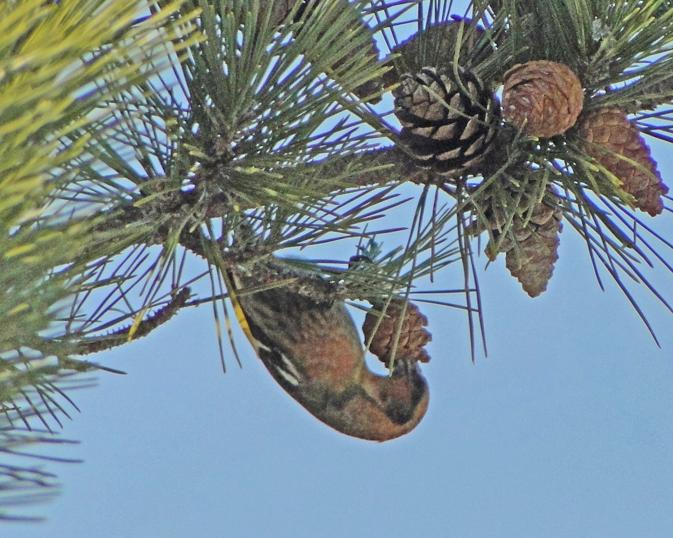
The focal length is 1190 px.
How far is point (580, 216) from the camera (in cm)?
53.4
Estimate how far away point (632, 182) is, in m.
0.503
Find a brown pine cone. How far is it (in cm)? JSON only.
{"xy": [527, 241], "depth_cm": 56.0}
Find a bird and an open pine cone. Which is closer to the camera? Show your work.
Bird: pixel (324, 356), depth ~ 68.0 cm
Open pine cone: pixel (445, 120), depth ~ 51.6 cm
Depths: 51.6 < 68.0
Answer: open pine cone
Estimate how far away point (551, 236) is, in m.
0.563
